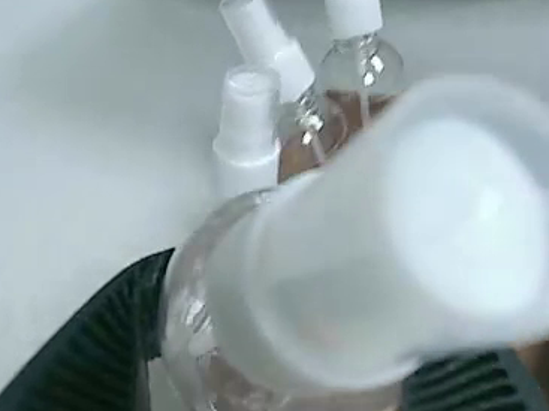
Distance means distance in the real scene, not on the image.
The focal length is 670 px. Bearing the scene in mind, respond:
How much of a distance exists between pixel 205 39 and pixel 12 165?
163mm

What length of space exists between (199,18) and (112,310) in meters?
0.438

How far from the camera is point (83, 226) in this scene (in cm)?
39.1

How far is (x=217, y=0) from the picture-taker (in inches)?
20.72

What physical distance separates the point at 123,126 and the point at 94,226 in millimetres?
85

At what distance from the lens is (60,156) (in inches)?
17.09

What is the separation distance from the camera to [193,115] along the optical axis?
44.0 cm

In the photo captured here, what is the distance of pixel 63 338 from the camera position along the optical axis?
0.333 feet

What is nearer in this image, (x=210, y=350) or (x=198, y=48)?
(x=210, y=350)

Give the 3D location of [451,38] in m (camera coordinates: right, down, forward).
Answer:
(0.118, -0.112, 0.444)

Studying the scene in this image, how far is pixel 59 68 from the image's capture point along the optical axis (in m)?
0.502

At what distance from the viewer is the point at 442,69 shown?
427 mm

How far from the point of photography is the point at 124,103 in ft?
1.510

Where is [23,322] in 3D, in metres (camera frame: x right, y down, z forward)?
(-0.128, 0.059, 0.351)

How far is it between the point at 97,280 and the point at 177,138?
0.111 metres

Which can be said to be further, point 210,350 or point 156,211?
point 156,211

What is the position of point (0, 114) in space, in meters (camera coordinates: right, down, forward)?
(-0.191, -0.064, 0.475)

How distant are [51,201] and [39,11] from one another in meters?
0.230

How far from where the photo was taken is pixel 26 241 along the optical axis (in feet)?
1.277

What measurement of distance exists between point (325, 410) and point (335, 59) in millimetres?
198

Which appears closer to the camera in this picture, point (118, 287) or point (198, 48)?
point (118, 287)
